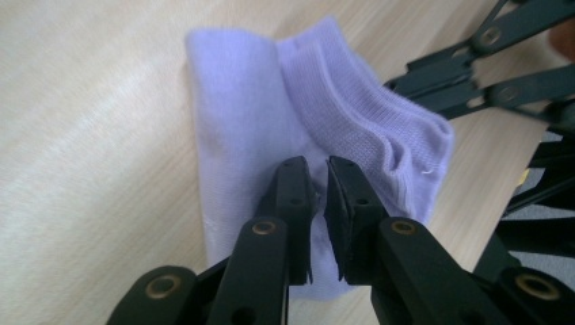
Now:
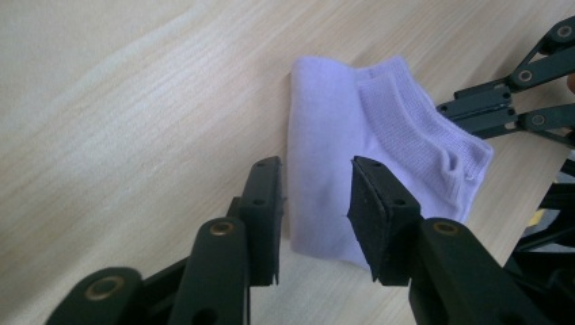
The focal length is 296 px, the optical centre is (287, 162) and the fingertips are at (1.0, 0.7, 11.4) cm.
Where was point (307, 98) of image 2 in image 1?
[209, 88]
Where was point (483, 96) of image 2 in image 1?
[440, 67]
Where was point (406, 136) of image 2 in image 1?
[340, 127]
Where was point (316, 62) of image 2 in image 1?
[215, 36]
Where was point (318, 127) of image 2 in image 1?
[229, 127]
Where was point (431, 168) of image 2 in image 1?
[375, 165]
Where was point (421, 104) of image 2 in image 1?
[360, 83]
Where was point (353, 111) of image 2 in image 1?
[277, 97]
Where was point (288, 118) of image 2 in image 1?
[191, 119]
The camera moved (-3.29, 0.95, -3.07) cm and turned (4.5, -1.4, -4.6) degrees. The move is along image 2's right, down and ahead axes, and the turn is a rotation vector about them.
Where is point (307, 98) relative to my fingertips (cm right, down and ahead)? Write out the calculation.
Match in image 1: (209, 88)
Lens distortion: small
With the camera's turn undone = (209, 88) rotated by (-4.5, 1.4, 4.6) degrees = (223, 107)
Disparity in x = 223 - 307 = -84 px
Pixels from centre = 223 - 287 = -64 px
Depth = (focal length * move right - pixels from centre * move ahead) / disparity = (296 * (-3.29) - (-64) * (-3.07)) / (-84) = (-973.84 - 196.48) / (-84) = -1170.32 / (-84) = 13.9 cm
Right of the camera = (x - centre x) * depth / focal length = (307 - 287) * 13.9 / 296 = 0.9 cm
Down from the camera = (y - centre y) * depth / focal length = (98 - 162) * 13.9 / 296 = -3.0 cm
From the fingertips = (right, down, depth) - fingertips = (0.9, -3.0, 13.9) - (1.0, 0.7, 11.4) = (-0.1, -3.7, 2.5) cm
Between the fingers? no
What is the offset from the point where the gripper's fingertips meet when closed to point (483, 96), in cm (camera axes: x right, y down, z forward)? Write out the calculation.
Match in image 1: (440, 67)
Lens distortion: small
With the camera's turn undone = (440, 67) rotated by (-4.5, 1.4, 4.6) degrees = (452, 104)
Disparity in x = 452 - 483 = -31 px
Pixels from centre = 452 - 287 = 165 px
Depth = (focal length * move right - pixels from centre * move ahead) / disparity = (296 * (-3.29) - 165 * (-3.07)) / (-31) = (-973.84 - (-506.55)) / (-31) = -467.29 / (-31) = 15.1 cm
Right of the camera = (x - centre x) * depth / focal length = (483 - 287) * 15.1 / 296 = 10.0 cm
Down from the camera = (y - centre y) * depth / focal length = (96 - 162) * 15.1 / 296 = -3.4 cm
From the fingertips = (right, down, depth) - fingertips = (10.0, -3.4, 15.1) - (1.0, 0.7, 11.4) = (9.0, -4.1, 3.7) cm
Between the fingers? no
